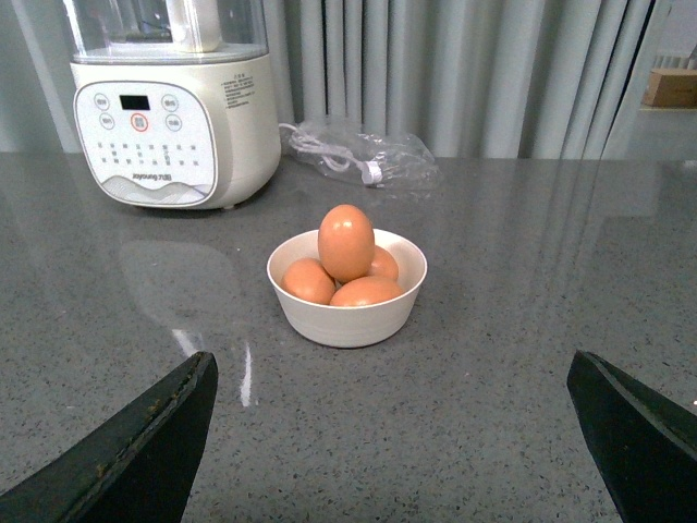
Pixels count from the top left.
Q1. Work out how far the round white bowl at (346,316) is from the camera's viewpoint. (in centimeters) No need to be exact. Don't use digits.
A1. Twenty-eight centimetres

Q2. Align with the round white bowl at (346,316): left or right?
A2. Left

